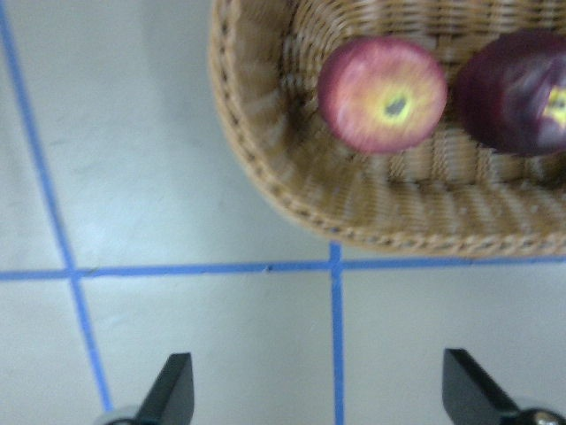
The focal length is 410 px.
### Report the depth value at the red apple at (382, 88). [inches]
About 9.3 inches.

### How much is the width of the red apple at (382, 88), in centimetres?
About 7.5 centimetres.

